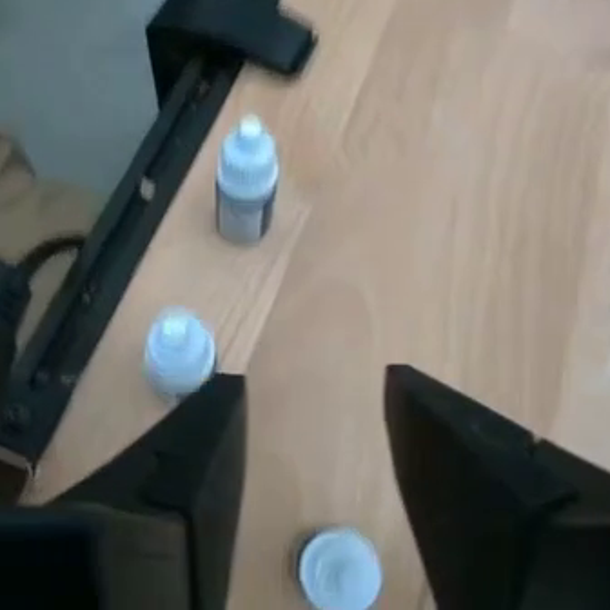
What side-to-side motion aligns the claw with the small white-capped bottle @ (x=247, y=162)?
Left 1.4 centimetres.
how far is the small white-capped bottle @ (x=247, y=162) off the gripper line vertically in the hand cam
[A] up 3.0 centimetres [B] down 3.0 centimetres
[A]
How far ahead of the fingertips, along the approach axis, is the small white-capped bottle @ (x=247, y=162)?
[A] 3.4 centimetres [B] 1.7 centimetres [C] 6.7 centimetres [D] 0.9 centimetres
[C]
